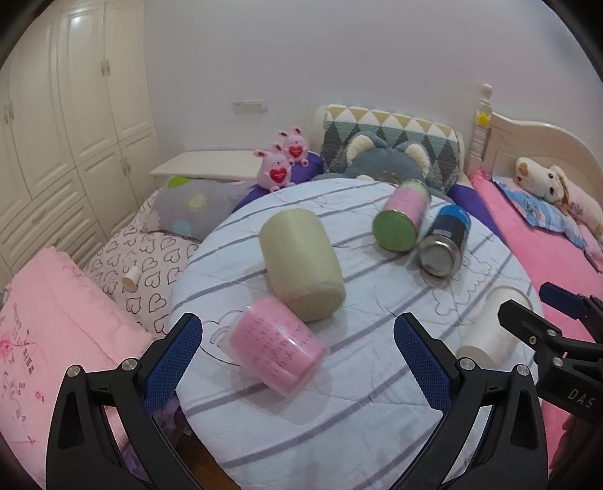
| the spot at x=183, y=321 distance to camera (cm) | 10 |
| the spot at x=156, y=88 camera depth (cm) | 124 |
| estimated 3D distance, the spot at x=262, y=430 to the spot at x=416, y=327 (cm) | 15 |
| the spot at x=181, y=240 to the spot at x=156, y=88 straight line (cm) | 134 |
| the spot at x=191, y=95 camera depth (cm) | 124 |
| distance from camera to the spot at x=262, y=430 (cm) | 15 |
